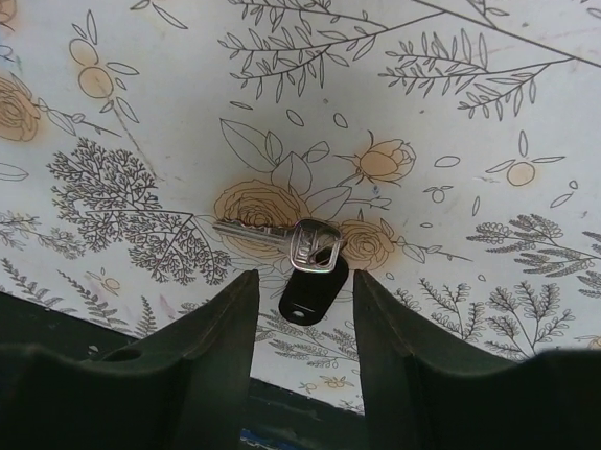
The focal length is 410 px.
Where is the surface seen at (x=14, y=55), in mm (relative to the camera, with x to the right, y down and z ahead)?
(-99, -59, 143)

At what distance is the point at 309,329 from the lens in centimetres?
20.3

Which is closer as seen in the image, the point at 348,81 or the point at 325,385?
the point at 348,81

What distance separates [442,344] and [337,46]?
9.2 centimetres

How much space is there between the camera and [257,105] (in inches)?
5.53

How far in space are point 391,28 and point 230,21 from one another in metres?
0.049

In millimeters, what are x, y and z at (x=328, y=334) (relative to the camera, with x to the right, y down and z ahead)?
(14, 54, 203)

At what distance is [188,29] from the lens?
129mm

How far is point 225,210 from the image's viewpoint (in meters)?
0.168

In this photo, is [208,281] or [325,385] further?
[325,385]

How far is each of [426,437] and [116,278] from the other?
0.590 ft

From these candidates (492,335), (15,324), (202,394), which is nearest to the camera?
(202,394)

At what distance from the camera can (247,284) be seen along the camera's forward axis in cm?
12.6

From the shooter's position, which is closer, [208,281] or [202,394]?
[202,394]

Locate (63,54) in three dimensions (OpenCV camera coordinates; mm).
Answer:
(-81, -58, 140)

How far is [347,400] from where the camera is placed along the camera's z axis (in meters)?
0.234

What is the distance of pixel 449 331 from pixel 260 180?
0.369ft

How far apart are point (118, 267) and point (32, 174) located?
0.179 ft

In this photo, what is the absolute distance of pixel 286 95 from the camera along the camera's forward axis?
137 mm

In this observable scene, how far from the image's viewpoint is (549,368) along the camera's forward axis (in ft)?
0.107

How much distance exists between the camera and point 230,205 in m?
0.166

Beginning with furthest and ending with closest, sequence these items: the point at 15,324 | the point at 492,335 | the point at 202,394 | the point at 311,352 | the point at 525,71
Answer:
the point at 15,324
the point at 311,352
the point at 492,335
the point at 525,71
the point at 202,394

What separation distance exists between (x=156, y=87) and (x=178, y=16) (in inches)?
1.01
